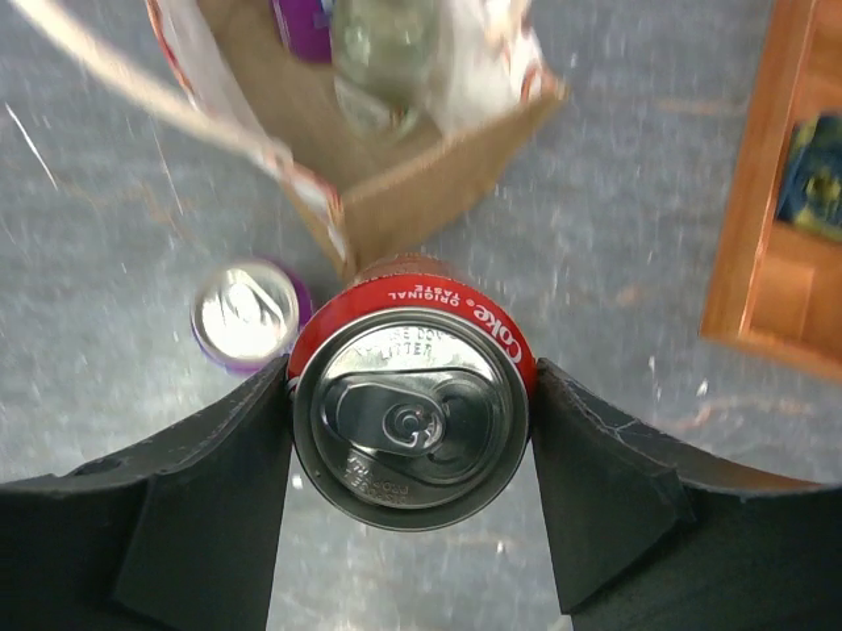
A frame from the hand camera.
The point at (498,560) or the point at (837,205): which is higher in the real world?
the point at (837,205)

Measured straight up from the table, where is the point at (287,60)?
0.000 m

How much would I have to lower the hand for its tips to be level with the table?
0.237 m

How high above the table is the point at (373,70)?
0.101 m

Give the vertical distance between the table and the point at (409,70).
0.097 m

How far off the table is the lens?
0.386 m

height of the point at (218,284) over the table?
0.113 m

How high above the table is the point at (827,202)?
0.039 m

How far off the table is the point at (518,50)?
0.143 m

